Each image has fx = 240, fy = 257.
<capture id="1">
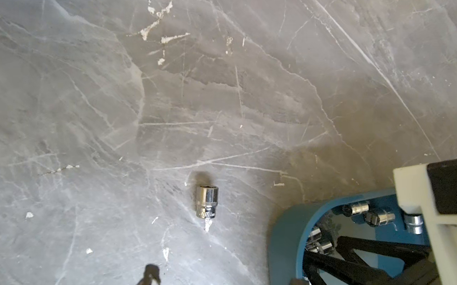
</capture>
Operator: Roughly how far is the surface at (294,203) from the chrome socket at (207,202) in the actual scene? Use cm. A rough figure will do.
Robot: Around 10 centimetres
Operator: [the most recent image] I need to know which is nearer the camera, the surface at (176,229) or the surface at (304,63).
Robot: The surface at (176,229)
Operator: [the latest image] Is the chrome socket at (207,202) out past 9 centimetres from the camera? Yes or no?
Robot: Yes
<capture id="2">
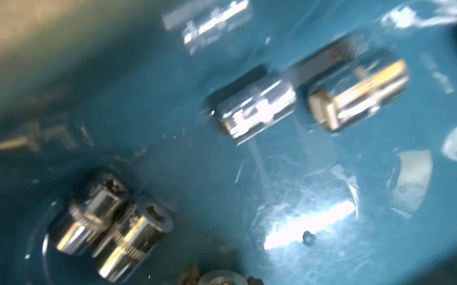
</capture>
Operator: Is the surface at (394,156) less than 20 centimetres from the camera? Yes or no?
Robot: Yes
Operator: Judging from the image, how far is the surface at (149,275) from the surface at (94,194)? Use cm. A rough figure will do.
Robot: Around 4 centimetres
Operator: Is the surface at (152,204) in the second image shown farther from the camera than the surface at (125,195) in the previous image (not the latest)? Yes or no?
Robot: No
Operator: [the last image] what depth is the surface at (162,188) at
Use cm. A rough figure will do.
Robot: Around 9 centimetres
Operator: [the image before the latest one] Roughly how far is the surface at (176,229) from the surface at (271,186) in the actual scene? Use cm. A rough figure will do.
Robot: Around 10 centimetres
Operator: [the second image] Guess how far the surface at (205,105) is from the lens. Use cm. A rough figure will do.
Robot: Around 9 centimetres
